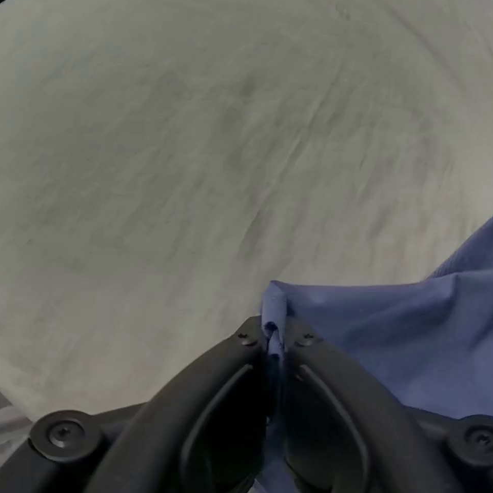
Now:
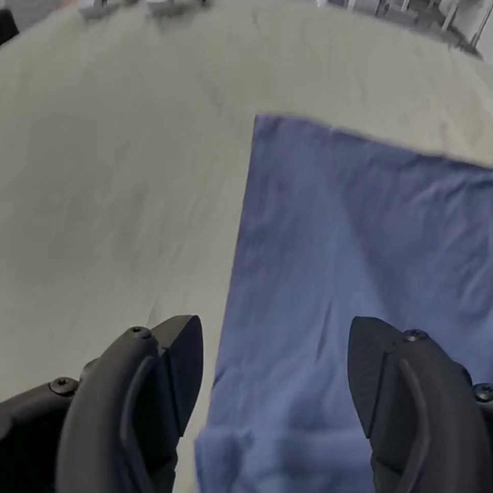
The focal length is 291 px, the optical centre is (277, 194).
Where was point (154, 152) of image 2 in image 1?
[269, 45]
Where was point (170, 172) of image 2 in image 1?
[287, 67]
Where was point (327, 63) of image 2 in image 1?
[449, 13]
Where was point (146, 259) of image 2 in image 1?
[250, 155]
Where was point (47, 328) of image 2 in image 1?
[89, 224]
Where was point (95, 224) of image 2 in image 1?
[185, 106]
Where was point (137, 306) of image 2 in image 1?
[227, 212]
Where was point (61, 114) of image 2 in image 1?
[155, 1]
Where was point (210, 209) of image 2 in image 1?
[337, 115]
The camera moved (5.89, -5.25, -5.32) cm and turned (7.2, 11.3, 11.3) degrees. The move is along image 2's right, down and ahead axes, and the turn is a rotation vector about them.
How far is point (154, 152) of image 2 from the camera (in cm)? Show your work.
In image 1: (269, 45)
Lens distortion: too large to triangulate
Depth by eye ≈ 32.1 cm
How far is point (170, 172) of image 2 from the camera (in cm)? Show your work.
In image 1: (287, 67)
Lens distortion: too large to triangulate
Depth by eye ≈ 30.5 cm
